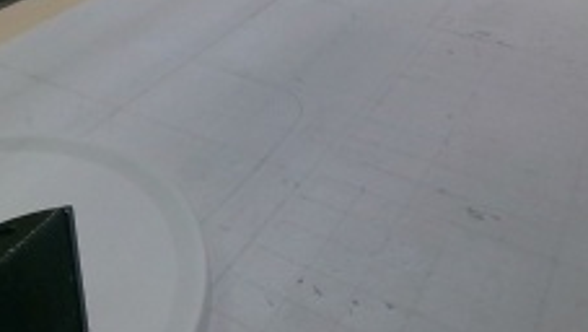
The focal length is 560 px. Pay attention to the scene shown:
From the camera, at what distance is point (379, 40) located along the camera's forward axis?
0.421 metres

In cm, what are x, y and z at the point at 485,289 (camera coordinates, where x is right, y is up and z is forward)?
(8.3, -5.3, 23.9)

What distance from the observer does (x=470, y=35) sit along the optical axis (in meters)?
0.429

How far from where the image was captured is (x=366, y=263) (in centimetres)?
25.0

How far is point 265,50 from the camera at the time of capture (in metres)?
0.403

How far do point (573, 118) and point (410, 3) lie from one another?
180 mm

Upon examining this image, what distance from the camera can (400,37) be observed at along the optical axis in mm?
424

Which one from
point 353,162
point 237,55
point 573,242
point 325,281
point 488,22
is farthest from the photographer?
point 488,22

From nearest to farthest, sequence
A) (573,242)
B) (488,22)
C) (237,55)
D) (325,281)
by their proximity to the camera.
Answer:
(325,281)
(573,242)
(237,55)
(488,22)

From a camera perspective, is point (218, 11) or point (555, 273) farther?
point (218, 11)

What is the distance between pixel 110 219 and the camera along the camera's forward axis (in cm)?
25.5

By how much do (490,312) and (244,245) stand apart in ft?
0.363

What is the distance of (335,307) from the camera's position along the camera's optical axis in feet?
0.757

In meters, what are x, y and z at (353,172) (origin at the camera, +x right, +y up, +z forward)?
(0.032, -0.004, 0.299)

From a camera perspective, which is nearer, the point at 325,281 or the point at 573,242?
the point at 325,281

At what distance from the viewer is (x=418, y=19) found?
0.448 meters

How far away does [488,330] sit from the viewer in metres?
0.223

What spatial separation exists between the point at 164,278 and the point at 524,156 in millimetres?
207

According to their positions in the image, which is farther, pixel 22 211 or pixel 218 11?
pixel 218 11

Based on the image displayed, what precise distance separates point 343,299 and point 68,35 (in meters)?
0.300

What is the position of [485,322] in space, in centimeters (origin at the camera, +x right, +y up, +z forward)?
(7.8, -6.4, 22.6)

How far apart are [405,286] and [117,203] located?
137 millimetres

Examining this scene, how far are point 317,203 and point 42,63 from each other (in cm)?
22.6
